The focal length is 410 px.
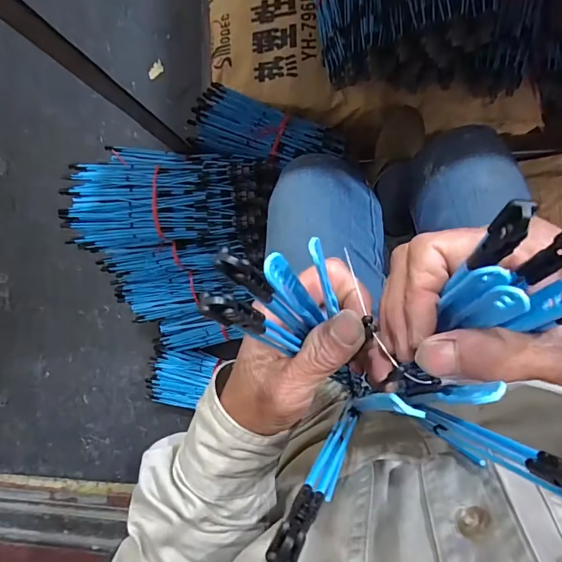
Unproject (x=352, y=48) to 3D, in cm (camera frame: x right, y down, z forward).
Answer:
(12.0, -39.0, 68.7)

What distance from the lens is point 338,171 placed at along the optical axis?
44.7cm

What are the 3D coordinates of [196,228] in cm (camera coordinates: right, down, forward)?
(-14.0, -8.7, 67.8)

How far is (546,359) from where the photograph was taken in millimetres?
145

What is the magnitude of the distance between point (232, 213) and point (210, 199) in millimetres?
41

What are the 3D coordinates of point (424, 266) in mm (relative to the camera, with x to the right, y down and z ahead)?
(59, -6, 168)

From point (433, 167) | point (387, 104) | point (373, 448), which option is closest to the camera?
point (373, 448)

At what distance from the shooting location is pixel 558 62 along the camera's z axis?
2.299ft

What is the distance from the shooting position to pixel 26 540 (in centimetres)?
102.3

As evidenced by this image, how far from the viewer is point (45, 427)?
1.052 meters

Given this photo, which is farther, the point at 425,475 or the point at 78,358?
the point at 78,358

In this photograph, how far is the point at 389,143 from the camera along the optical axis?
786mm

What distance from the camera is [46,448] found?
3.421 ft

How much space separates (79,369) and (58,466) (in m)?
0.249

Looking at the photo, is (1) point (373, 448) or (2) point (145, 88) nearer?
(1) point (373, 448)

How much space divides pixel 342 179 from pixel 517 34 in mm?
489

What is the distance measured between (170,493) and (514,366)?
20.5cm

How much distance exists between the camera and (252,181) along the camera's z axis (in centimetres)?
70.0

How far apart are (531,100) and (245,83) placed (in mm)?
544

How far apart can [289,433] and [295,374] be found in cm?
6.5

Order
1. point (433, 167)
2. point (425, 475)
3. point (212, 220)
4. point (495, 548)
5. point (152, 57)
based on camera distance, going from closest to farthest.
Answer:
1. point (495, 548)
2. point (425, 475)
3. point (433, 167)
4. point (212, 220)
5. point (152, 57)

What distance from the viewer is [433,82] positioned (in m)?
0.776

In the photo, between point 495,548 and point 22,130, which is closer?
point 495,548
